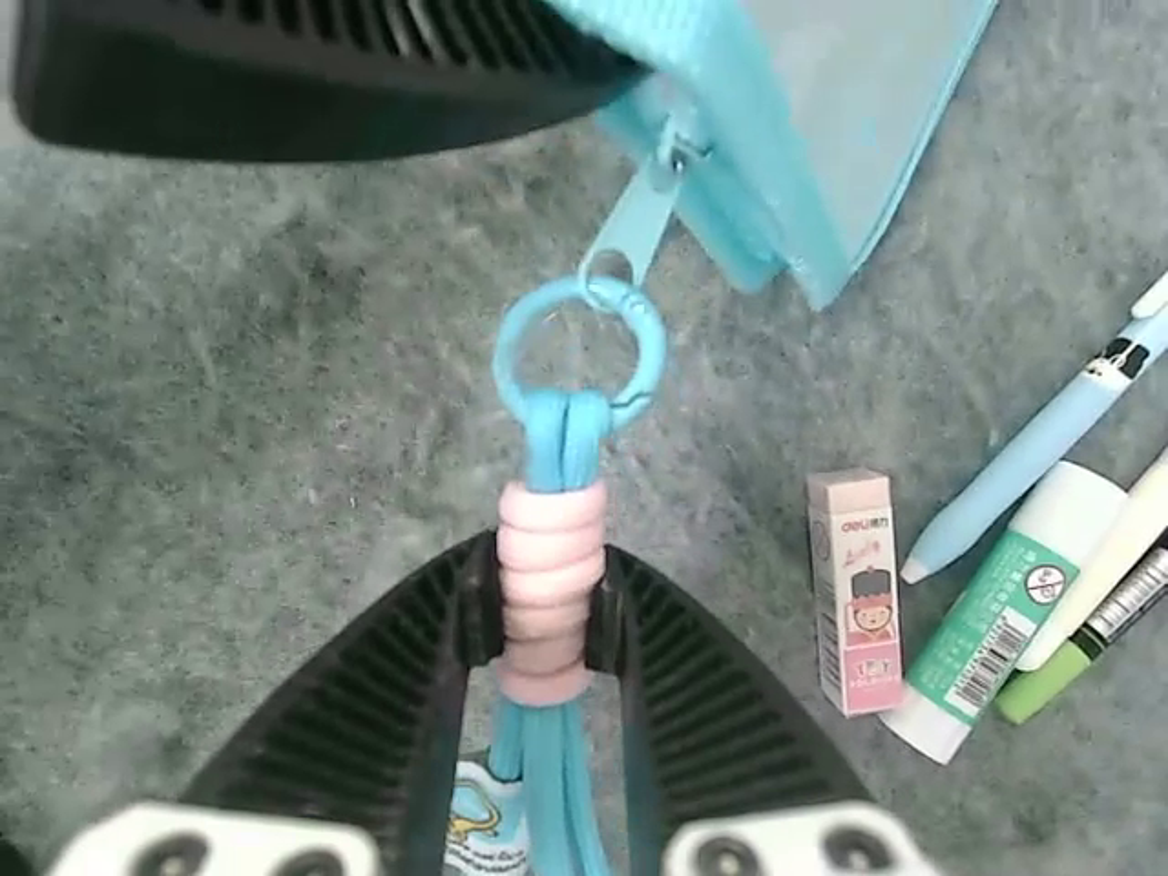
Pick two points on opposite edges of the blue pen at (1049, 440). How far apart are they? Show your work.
Physical span ≈ 1.2 cm
Opposite edges: (1030, 421), (1064, 454)
Span in pixels = √((1064 − 1030)² + (454 − 421)²) = 47 px
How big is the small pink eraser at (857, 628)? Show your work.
Physical span ≈ 6.1 cm
Opposite edges: (848, 471), (863, 714)
Span in pixels = √((863 − 848)² + (714 − 471)²) = 243 px
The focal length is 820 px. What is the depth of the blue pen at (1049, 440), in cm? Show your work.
Distance from the camera = focal length × physical span ÷ span in pixels = 820 × 1.2 ÷ 47 = 20.9 cm
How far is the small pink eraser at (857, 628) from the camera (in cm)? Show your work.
Distance from the camera = focal length × physical span ÷ span in pixels = 820 × 6.1 ÷ 243 = 20.6 cm
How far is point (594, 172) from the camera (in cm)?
20.3
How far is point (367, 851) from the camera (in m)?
0.07
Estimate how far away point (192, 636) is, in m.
0.20
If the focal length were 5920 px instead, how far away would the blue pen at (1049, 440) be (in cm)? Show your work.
Distance from the camera = focal length × physical span ÷ span in pixels = 5920 × 1.2 ÷ 47 = 151.1 cm
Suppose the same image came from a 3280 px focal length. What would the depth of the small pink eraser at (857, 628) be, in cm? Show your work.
Distance from the camera = focal length × physical span ÷ span in pixels = 3280 × 6.1 ÷ 243 = 82.3 cm
